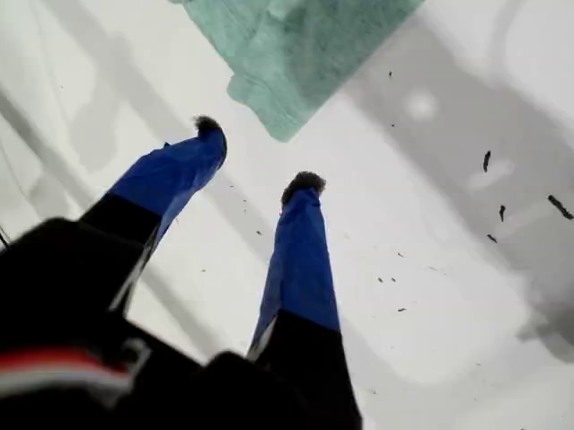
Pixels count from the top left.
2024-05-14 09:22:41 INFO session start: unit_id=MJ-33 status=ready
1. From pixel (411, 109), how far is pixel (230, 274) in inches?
8.2
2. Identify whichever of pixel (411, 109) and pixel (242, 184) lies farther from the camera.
pixel (242, 184)
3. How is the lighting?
Bright, with soft shadows
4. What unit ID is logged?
MJ-33
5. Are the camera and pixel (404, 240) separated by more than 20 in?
no
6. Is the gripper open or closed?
Open
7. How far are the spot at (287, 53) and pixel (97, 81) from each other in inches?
6.7
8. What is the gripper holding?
Nothing
